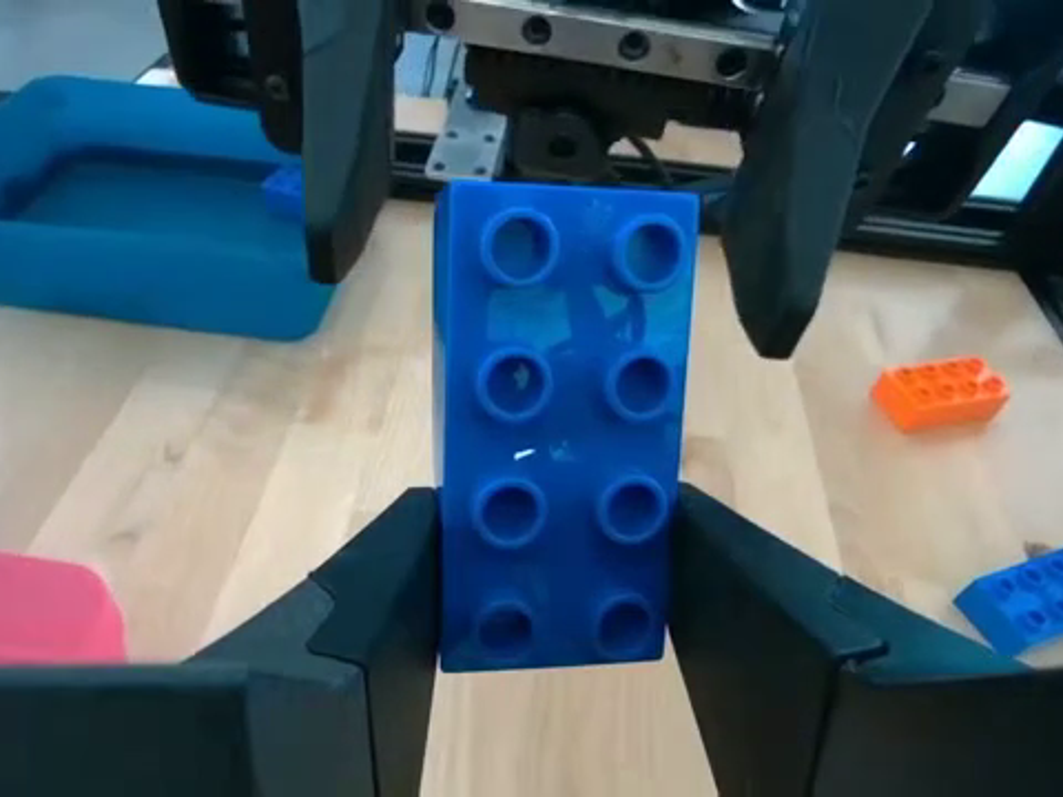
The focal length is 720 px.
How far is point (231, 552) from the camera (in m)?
0.33
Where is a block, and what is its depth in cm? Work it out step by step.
Position in the image: (563, 262)
Edges: (565, 187), (565, 665)
Apparent span = 665 - 187 = 478 px
Physical span ~ 6.4 cm
Distance = focal length * physical span / apparent span = 720 * 6.4 / 478 = 9.6 cm
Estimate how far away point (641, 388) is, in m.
0.10
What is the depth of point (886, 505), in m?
0.37
